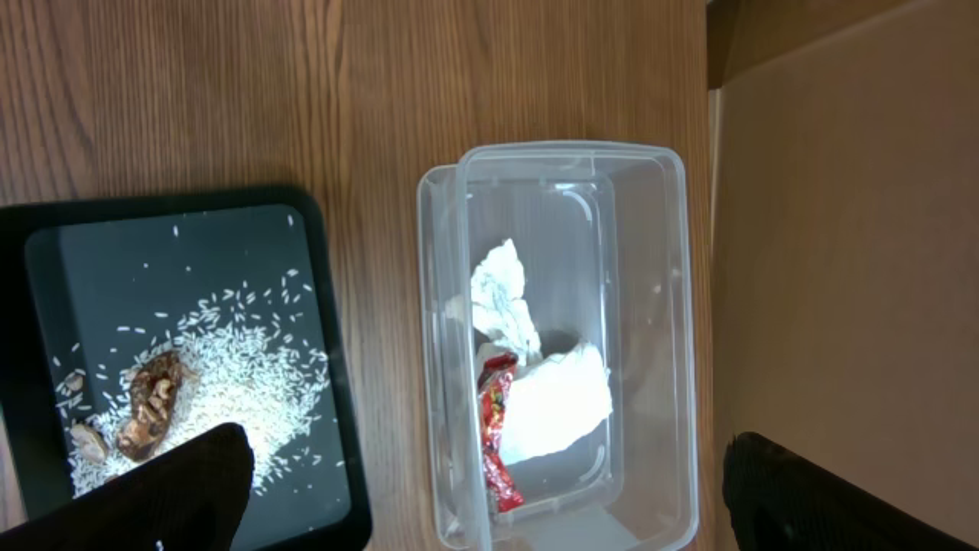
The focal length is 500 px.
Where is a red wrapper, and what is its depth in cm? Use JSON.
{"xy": [500, 366], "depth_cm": 37.9}
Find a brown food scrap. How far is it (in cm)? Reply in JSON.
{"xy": [158, 380], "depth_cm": 32.0}
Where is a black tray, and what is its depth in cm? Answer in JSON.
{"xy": [35, 426], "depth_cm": 30.3}
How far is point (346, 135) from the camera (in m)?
0.382
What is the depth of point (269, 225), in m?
0.360
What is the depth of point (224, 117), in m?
0.348
